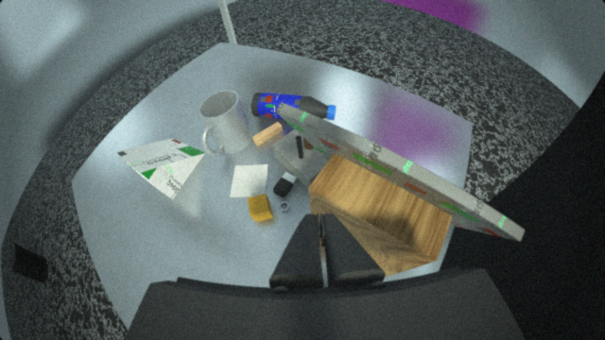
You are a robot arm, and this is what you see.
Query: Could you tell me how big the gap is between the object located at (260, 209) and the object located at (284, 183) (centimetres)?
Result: 1.5
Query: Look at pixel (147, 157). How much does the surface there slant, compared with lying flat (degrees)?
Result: 40
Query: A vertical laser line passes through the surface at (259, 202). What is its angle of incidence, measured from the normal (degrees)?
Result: 0
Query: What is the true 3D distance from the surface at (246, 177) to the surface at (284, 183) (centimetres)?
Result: 7.4
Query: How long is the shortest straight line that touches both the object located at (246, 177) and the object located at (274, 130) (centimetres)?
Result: 4.4
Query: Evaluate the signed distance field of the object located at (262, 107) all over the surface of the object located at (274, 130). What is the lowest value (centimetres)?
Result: 0.9
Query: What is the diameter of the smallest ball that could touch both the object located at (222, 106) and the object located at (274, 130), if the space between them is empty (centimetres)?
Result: 0.8
